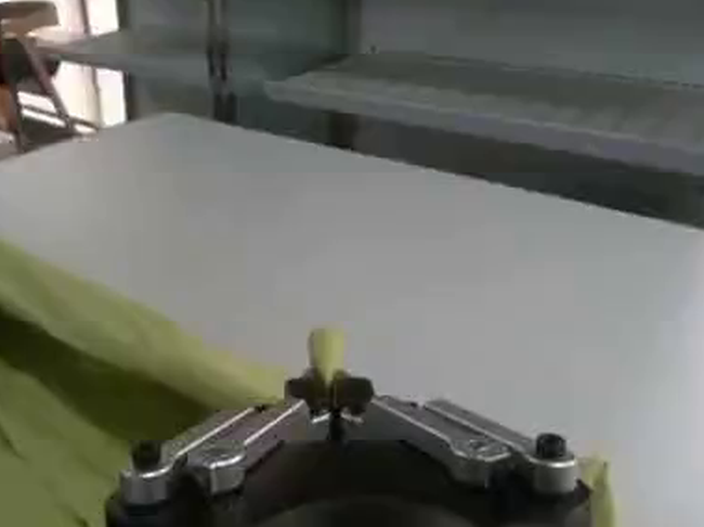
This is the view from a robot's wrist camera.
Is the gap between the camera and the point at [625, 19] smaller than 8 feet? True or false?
true
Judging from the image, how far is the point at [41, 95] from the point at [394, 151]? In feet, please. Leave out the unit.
6.3
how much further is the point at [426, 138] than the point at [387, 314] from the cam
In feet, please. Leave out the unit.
3.6
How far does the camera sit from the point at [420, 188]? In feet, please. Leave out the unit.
2.1
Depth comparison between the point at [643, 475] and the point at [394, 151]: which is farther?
point at [394, 151]
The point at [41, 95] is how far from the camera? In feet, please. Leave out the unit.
8.8
